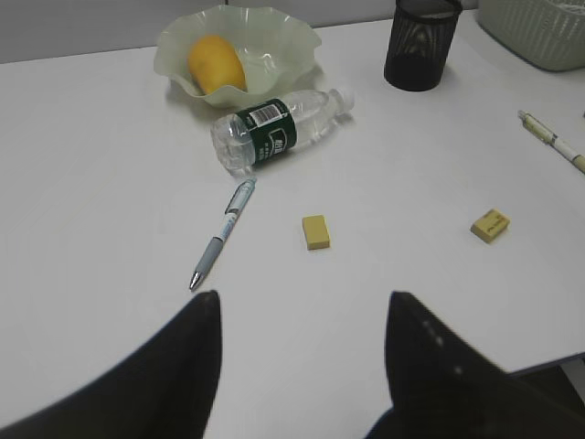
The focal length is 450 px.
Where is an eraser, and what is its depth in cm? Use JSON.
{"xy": [313, 224], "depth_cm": 43.4}
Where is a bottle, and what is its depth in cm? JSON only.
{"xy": [249, 136], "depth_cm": 46.5}
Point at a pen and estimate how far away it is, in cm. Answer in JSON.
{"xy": [242, 194], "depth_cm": 47.2}
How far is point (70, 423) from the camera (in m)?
0.063
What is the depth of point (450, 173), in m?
0.499
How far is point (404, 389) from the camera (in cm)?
10.3
